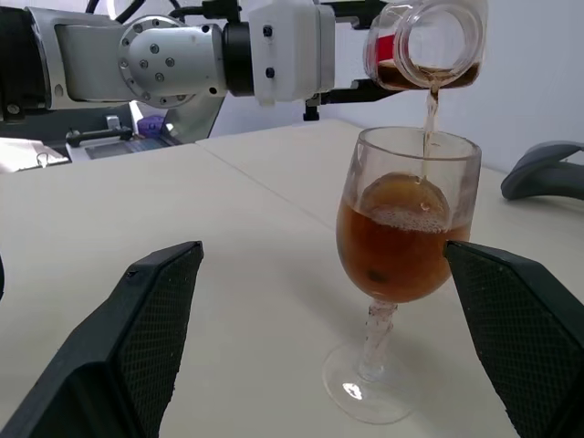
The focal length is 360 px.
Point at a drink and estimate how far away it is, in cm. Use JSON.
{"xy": [392, 236], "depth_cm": 17.3}
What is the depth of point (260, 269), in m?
0.360
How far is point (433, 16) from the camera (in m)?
0.153
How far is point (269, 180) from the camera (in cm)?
56.9
